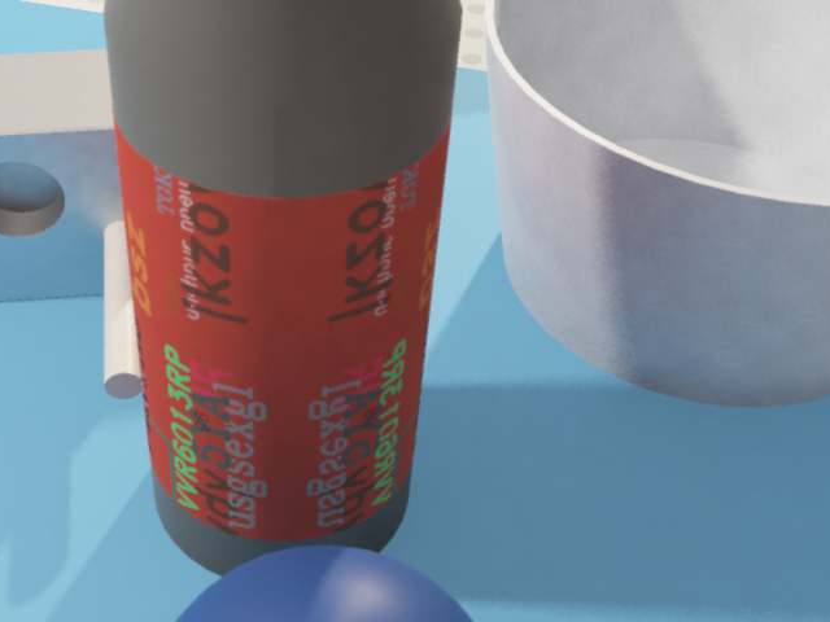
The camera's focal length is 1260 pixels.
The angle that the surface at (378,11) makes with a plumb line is 23°.
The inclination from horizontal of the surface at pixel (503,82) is 82°.
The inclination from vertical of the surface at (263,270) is 0°.
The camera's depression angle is 43°.
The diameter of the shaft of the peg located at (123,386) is 8 mm.
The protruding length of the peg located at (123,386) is 49 mm.
